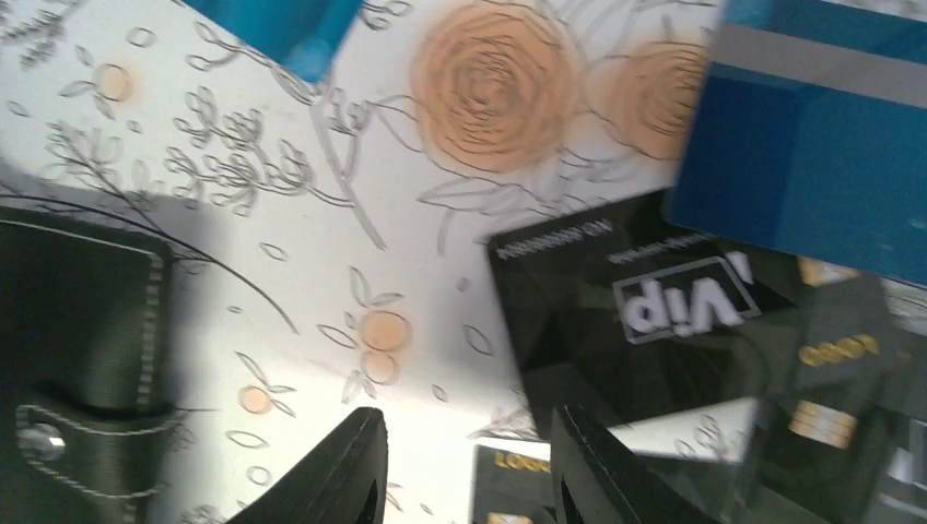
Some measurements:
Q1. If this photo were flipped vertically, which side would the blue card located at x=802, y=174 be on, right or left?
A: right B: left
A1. A

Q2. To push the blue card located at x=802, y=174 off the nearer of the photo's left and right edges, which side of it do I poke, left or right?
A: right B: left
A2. B

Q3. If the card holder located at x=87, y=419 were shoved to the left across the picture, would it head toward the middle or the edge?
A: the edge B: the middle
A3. A

